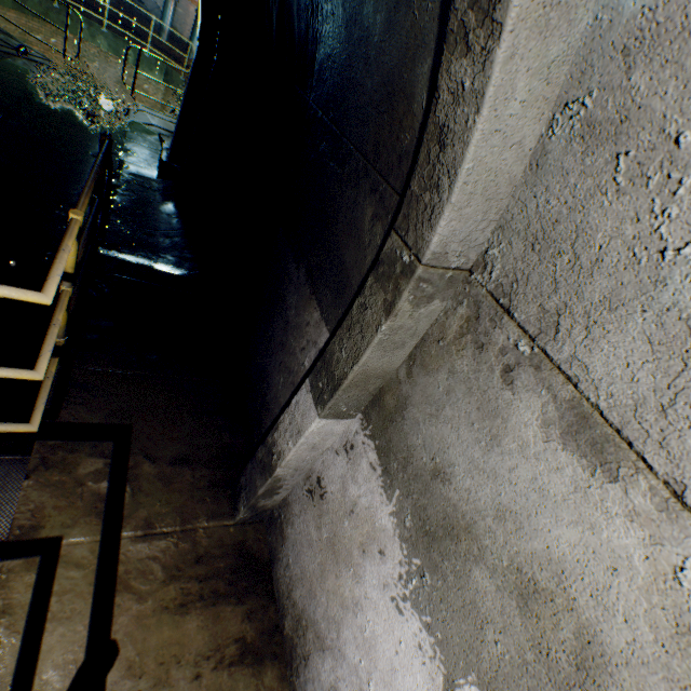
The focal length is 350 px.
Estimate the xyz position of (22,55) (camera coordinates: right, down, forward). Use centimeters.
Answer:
(-694, -622, 742)

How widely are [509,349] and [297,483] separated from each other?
165cm

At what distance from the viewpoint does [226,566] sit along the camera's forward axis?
2.19 metres

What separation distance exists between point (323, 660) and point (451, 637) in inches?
36.4

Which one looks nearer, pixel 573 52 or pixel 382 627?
pixel 573 52

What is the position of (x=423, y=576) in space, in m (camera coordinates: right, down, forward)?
(0.31, 0.90, 1.35)

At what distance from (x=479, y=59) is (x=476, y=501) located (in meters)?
1.31

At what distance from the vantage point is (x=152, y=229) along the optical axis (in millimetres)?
5680

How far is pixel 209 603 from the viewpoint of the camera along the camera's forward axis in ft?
6.63

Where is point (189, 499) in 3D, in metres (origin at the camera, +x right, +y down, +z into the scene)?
(-1.06, 1.05, 2.35)

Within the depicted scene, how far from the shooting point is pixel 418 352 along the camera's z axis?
152cm

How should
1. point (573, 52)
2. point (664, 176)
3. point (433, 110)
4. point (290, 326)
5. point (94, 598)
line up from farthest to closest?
1. point (290, 326)
2. point (94, 598)
3. point (433, 110)
4. point (573, 52)
5. point (664, 176)

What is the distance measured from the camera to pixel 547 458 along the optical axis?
3.32 ft

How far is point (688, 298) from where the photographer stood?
72 centimetres

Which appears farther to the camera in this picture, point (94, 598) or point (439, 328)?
point (94, 598)

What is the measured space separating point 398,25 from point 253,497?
2658 millimetres

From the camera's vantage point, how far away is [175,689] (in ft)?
5.61

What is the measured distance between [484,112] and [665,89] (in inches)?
14.1

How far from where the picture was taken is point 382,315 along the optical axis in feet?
4.60

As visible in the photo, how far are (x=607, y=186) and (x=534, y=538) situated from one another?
3.20ft

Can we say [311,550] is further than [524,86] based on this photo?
Yes

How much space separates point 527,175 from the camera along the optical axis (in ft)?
3.43

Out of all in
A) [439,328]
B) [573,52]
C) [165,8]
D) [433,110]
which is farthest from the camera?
[165,8]
